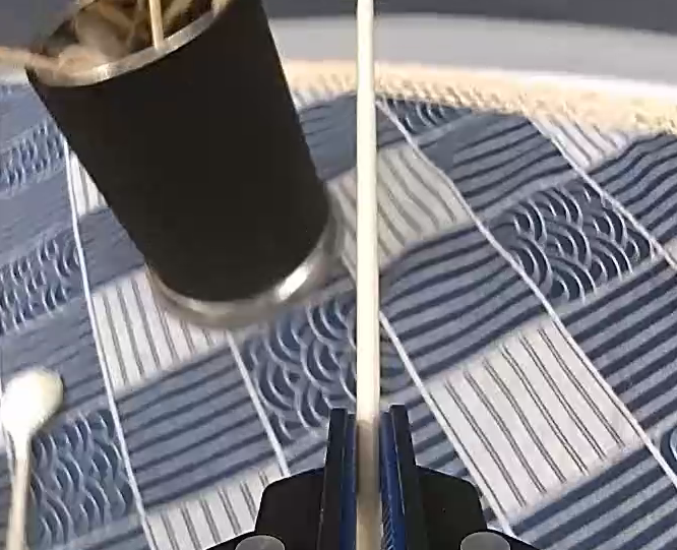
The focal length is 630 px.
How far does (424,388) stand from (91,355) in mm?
191

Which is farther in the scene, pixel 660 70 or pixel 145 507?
pixel 660 70

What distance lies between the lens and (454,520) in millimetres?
86

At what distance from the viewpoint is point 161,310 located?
34.8 centimetres

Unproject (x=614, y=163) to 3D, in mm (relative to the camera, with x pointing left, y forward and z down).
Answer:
(-163, 342, -66)

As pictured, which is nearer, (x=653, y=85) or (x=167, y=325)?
(x=167, y=325)

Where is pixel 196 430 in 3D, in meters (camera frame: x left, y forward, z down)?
(0.071, 0.299, 0.077)

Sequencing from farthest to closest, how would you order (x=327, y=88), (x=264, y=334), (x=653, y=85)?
(x=327, y=88)
(x=653, y=85)
(x=264, y=334)

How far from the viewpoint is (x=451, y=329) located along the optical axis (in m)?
0.302

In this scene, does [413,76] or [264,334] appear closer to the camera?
[264,334]

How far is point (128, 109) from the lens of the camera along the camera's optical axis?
224mm

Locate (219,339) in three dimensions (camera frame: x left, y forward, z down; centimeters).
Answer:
(6.4, 32.8, 3.4)

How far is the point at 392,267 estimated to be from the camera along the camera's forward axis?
33.2 centimetres

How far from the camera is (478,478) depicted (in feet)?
0.842

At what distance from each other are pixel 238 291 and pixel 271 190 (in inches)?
2.40

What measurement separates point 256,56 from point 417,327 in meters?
0.150

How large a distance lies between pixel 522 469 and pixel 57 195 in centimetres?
37.0

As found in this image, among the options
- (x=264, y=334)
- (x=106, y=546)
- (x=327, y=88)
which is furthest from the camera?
(x=327, y=88)

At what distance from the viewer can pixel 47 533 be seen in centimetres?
27.9

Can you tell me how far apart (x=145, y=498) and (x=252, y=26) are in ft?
0.727

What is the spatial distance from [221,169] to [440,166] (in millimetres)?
155

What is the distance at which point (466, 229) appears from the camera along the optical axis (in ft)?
1.100

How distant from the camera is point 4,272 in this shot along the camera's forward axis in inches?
15.72
